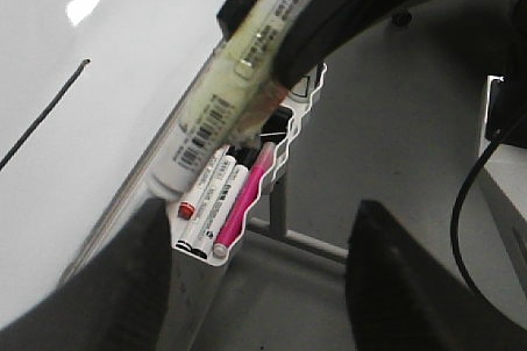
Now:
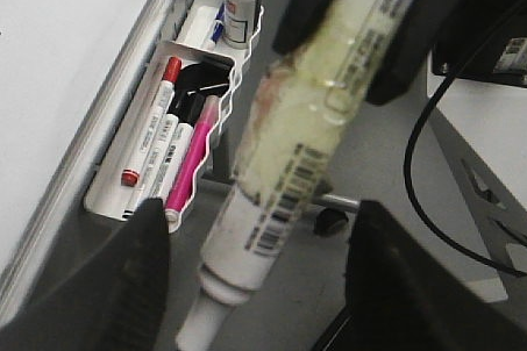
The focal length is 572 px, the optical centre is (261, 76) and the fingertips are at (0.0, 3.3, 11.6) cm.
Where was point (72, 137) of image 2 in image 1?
[138, 158]
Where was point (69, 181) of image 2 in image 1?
[129, 199]
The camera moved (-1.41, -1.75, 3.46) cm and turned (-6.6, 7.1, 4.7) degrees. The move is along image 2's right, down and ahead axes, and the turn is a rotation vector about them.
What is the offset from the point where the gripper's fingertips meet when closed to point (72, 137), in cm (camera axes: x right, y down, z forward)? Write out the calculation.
In image 1: (138, 158)
Lens distortion: small
Corrected for the turn = (138, 158) rotated by (6.6, -7.1, -4.7) degrees = (68, 106)
Disparity in y = 106 - 137 = -31 px
Pixels from centre = 106 - 76 = 30 px
Depth = (focal length × move down - pixels from centre × move ahead) / disparity = (572 × (-1.75) - 30 × 3.46) / (-31) = (-1001 - 103.8) / (-31) = -1104.8 / (-31) = 35.6 cm
Right of the camera = (x - centre x) × depth / focal length = (72 - 261) × 35.6 / 572 = -11.8 cm
Down from the camera = (y - centre y) × depth / focal length = (137 - 76) × 35.6 / 572 = 3.8 cm
From the fingertips = (right, down, depth) - fingertips = (-11.8, 3.8, 35.6) - (0.0, 3.3, 11.6) = (-11.8, 0.5, 24.0) cm
Between the fingers? no
